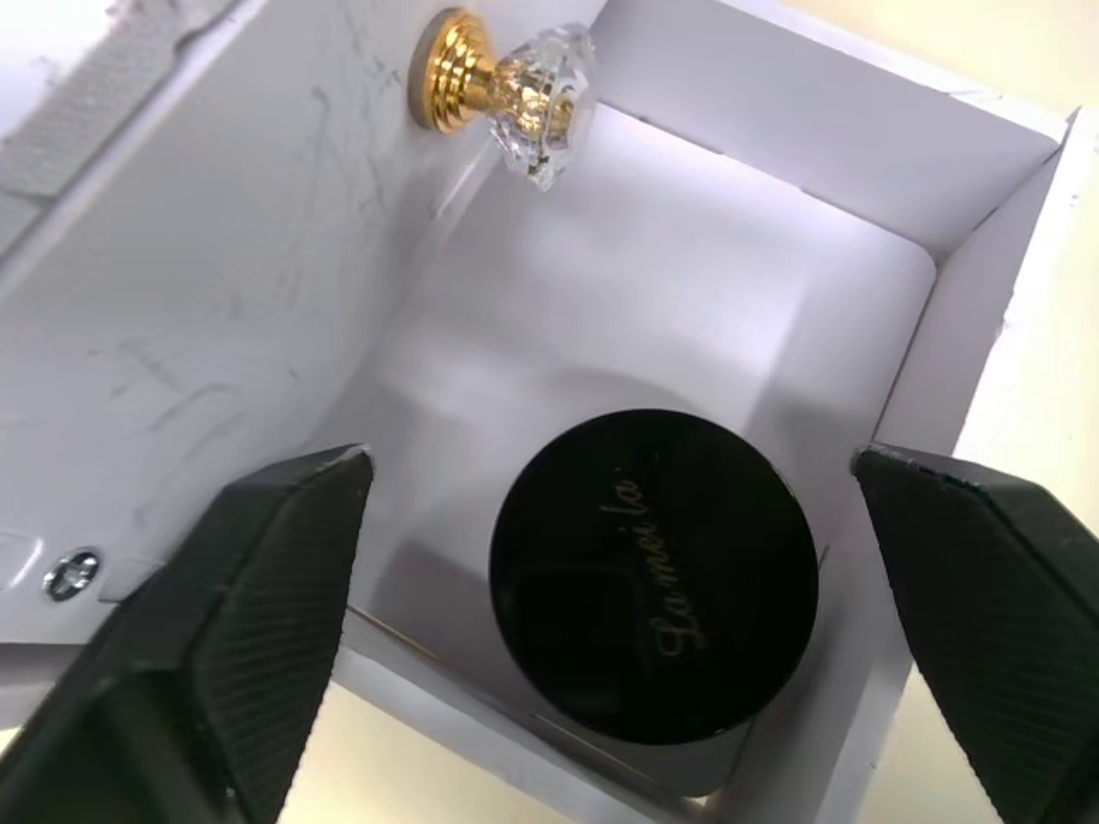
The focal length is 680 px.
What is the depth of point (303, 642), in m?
0.065
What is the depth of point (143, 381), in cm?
6.3
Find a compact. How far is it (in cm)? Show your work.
Pixel: (651, 574)
Endpoints: (534, 458), (773, 697)
Size in the image = sqrt((773 - 534)**2 + (697 - 458)**2) = 338 px
Actual size ~ 4.2 cm
Distance = focal length * actual size / size in the image = 680 * 4.2 / 338 = 8.4 cm
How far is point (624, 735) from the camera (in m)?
0.079
